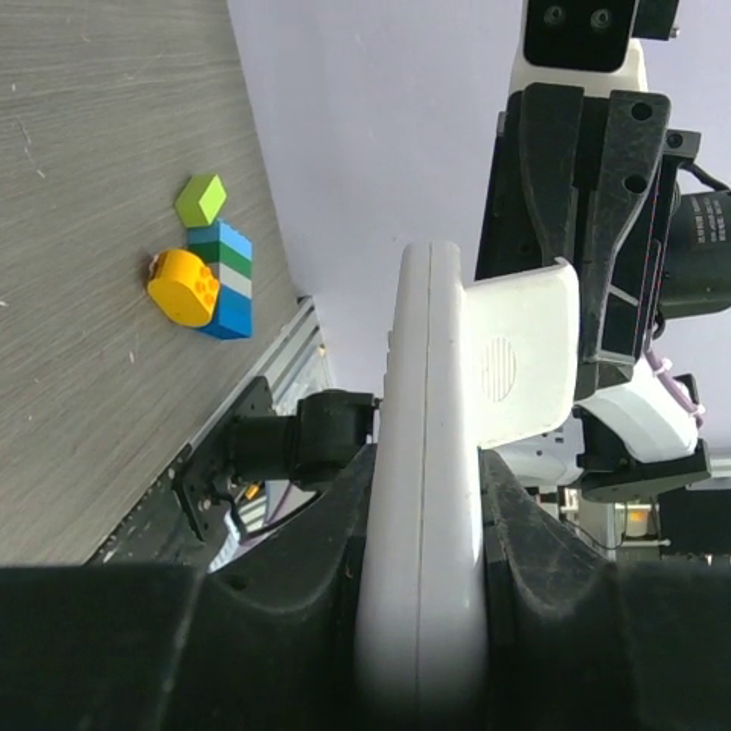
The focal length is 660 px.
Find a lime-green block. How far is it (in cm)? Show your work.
Pixel: (201, 198)
Edges: (186, 226), (214, 176)
Size in pixels = sqrt((214 - 186)**2 + (226 - 176)**2) = 57 px
True size ~ 5.4 cm
Depth = focal length * true size / size in pixels = 660 * 5.4 / 57 = 62.5 cm
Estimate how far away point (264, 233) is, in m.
0.769
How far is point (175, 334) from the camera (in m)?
0.567
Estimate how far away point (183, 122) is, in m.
0.606
